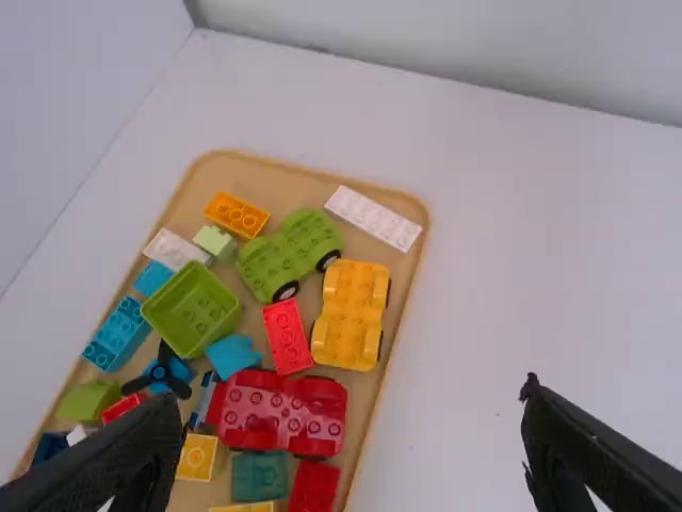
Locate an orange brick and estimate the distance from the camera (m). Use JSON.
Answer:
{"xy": [237, 216], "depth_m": 0.409}

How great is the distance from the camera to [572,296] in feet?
1.226

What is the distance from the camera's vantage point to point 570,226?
40.2 centimetres

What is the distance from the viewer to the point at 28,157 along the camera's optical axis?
1.321 feet

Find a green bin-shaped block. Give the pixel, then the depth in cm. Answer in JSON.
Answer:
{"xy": [193, 310], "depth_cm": 36.6}

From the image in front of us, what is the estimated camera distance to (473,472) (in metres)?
0.323

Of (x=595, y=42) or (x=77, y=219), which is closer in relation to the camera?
(x=595, y=42)

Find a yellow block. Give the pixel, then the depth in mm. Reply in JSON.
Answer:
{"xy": [197, 459], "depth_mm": 318}

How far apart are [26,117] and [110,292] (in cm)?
18.2

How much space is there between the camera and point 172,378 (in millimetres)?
348

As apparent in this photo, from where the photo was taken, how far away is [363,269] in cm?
37.1

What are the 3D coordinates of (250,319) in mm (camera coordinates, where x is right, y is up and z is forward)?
(-91, -54, 382)

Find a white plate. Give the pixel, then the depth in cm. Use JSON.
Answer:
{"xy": [373, 220], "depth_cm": 40.7}

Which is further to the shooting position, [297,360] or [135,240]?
[135,240]

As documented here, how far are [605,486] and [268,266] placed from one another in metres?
0.334

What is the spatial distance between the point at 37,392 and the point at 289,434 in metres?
0.247

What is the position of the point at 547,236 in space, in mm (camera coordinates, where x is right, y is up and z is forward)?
(190, 23, 399)

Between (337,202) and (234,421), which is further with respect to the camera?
(337,202)

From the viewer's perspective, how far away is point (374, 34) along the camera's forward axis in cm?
50.6

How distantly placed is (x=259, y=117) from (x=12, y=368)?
356 mm

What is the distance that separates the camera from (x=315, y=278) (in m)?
0.396
